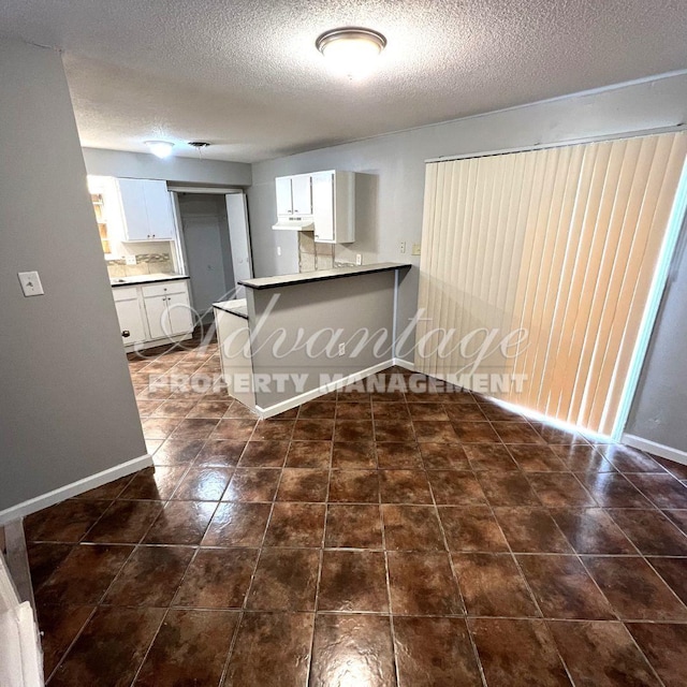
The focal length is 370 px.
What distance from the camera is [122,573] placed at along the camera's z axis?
5.60ft

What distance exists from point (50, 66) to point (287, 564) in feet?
8.37

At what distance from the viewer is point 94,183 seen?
4.13m

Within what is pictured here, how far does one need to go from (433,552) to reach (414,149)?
3.14m

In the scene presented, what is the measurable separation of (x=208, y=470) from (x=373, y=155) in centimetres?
319

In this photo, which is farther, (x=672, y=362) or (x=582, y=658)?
(x=672, y=362)

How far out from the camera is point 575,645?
4.62 ft

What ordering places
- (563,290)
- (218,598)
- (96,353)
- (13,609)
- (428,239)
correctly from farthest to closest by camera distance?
(428,239)
(563,290)
(96,353)
(218,598)
(13,609)

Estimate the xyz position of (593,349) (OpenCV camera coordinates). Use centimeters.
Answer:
(175, 4, 261)

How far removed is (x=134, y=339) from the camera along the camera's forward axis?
14.8 feet

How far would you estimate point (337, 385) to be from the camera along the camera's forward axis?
3572mm

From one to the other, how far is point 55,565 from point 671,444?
11.9 feet

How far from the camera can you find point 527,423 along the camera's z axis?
296 centimetres

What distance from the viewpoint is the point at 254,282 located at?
269 cm

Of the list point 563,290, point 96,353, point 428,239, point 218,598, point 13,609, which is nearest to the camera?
point 13,609

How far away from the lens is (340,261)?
14.1 ft

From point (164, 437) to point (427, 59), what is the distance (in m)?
2.91

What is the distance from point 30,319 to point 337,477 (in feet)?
6.14

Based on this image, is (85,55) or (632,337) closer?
(85,55)

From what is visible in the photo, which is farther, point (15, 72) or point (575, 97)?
point (575, 97)

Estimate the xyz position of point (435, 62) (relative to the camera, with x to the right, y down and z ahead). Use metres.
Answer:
(0.47, -1.43, 1.90)

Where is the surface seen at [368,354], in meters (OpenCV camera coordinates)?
(0.26, 0.12, 3.82)

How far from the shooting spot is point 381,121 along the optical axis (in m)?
3.07
